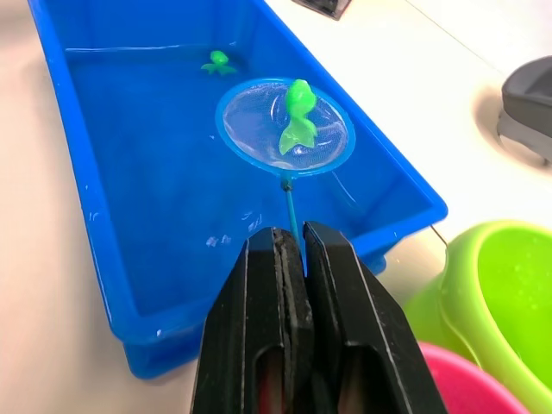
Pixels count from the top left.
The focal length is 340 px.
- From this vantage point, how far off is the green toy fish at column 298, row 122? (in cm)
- Close to 19.6 cm.
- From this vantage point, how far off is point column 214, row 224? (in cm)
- Close to 23.0 cm.
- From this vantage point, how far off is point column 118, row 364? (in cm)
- Close to 17.4 cm.
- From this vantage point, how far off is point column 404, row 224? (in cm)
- Close to 19.1 cm.
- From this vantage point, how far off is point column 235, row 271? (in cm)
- Close to 7.1 cm.
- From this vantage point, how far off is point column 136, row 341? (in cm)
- Close to 12.3 cm.
